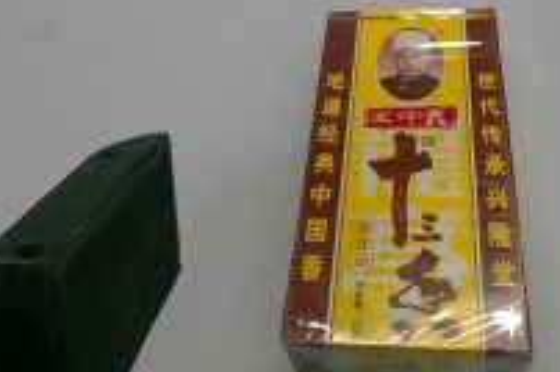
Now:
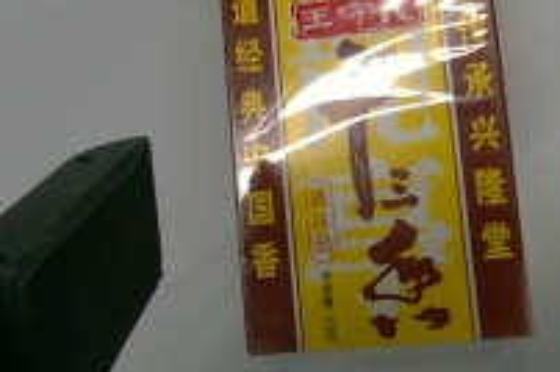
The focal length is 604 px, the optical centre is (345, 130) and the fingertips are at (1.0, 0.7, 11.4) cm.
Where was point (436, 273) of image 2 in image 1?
[452, 292]
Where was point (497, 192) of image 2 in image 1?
[505, 239]
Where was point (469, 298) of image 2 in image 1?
[478, 315]
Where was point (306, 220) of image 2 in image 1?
[350, 242]
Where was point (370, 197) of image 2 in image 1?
[404, 231]
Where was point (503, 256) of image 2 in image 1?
[508, 285]
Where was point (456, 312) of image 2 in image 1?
[466, 325]
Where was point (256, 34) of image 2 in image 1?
[336, 122]
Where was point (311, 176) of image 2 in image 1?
[360, 212]
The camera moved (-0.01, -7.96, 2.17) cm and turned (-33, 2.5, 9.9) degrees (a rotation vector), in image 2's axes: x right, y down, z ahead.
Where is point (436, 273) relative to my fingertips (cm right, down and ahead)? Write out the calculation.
In image 1: (452, 292)
Lens distortion: small
Corrected for the turn = (452, 292) rotated by (33, -2.5, -9.9) degrees = (422, -84)
Shift in y = -84 − 273 = -357 px
Pixels from centre = -84 − 130 = -214 px
Depth = (focal length × move down − pixels from centre × move ahead) ÷ shift = (604 × (-7.96) − (-214) × 2.17) ÷ (-357) = (-4807.84 − (-464.38)) ÷ (-357) = -4343.46 ÷ (-357) = 12.2 cm
Right of the camera = (x − centre x) × depth ÷ focal length = (436 − 345) × 12.2 ÷ 604 = 1.8 cm
Down from the camera = (y − centre y) × depth ÷ focal length = (273 − 130) × 12.2 ÷ 604 = 2.9 cm
From the fingertips = (right, down, depth) − fingertips = (1.8, 2.9, 12.2) − (1.0, 0.7, 11.4) = (0.8, 2.2, 0.8) cm
If I closed now, would that point be between the fingertips? no
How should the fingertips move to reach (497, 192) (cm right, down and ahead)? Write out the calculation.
In image 1: (505, 239)
Lens distortion: small
Corrected for the turn = (505, 239) rotated by (33, -2.5, -9.9) degrees = (473, -151)
Shift in y = -151 − 192 = -343 px
Pixels from centre = -151 − 130 = -281 px
Depth = (focal length × move down − pixels from centre × move ahead) ÷ shift = (604 × (-7.96) − (-281) × 2.17) ÷ (-343) = (-4807.84 − (-609.77)) ÷ (-343) = -4198.07 ÷ (-343) = 12.2 cm
Right of the camera = (x − centre x) × depth ÷ focal length = (497 − 345) × 12.2 ÷ 604 = 3.1 cm
Down from the camera = (y − centre y) × depth ÷ focal length = (192 − 130) × 12.2 ÷ 604 = 1.3 cm
From the fingertips = (right, down, depth) − fingertips = (3.1, 1.3, 12.2) − (1.0, 0.7, 11.4) = (2.1, 0.6, 0.8) cm
If I closed now, would that point be between the fingertips? maybe
